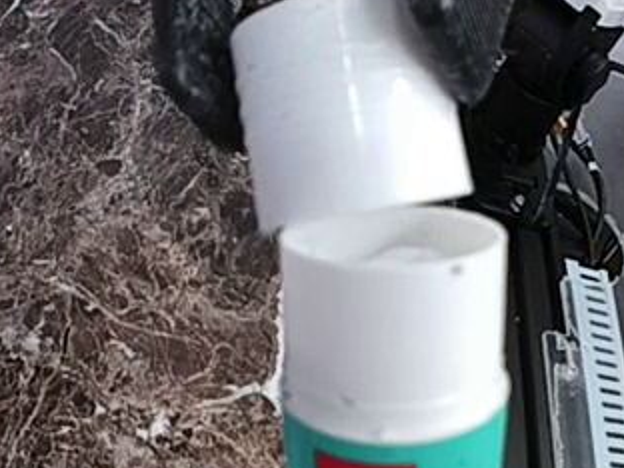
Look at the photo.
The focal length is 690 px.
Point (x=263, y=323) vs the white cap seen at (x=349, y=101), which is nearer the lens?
The white cap seen at (x=349, y=101).

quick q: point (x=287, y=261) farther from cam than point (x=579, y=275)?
No.

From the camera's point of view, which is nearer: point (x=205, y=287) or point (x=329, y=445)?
Point (x=329, y=445).

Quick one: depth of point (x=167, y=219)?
~41.4 cm.

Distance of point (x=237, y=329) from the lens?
~37.9 cm.

